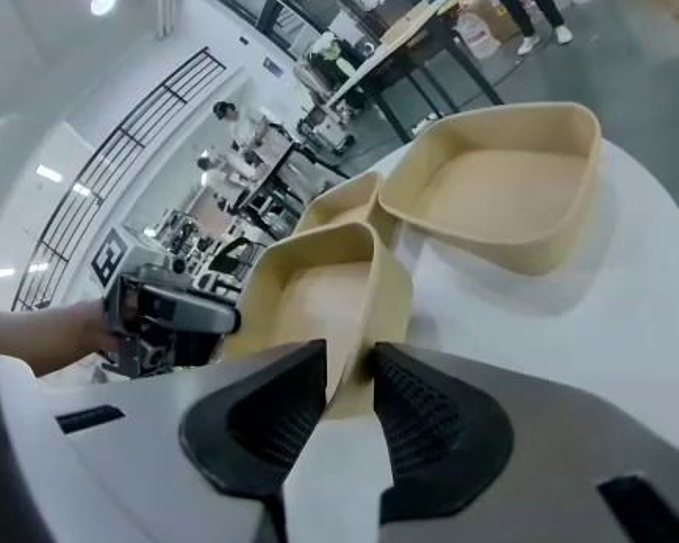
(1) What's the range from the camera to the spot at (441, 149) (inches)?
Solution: I'd estimate 8.0 inches.
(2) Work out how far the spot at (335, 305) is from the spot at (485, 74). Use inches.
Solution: Best guess: 87.7 inches.
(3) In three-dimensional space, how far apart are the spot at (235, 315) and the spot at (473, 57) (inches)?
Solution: approx 111.9 inches
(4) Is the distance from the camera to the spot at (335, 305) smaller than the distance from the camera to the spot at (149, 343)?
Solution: yes
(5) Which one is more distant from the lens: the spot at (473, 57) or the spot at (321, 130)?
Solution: It's the spot at (321, 130).
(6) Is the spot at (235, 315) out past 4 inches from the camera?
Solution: yes
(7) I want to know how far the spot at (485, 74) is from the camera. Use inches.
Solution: 50.1 inches, roughly.
